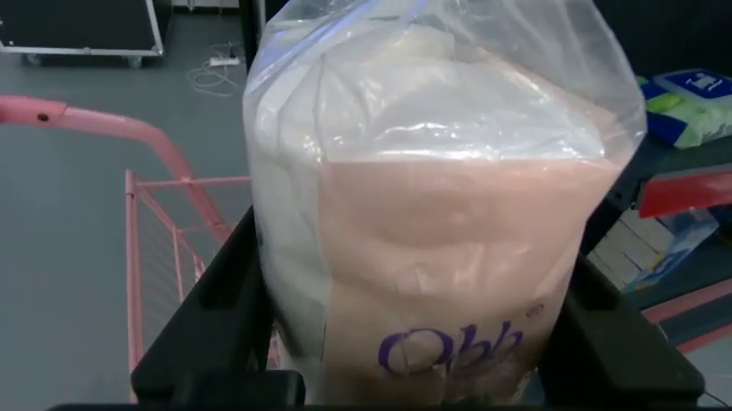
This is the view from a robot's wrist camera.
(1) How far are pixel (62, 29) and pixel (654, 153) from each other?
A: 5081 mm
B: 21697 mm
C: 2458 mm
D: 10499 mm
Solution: C
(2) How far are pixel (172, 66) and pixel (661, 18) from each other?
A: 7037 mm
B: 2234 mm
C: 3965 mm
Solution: B
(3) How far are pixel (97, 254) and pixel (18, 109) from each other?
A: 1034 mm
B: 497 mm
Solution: A
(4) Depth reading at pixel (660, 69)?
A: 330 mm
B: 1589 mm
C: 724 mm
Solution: C
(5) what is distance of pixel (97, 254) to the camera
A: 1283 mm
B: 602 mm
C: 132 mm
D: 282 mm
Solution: A
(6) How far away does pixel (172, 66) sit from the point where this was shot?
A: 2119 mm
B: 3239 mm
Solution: A
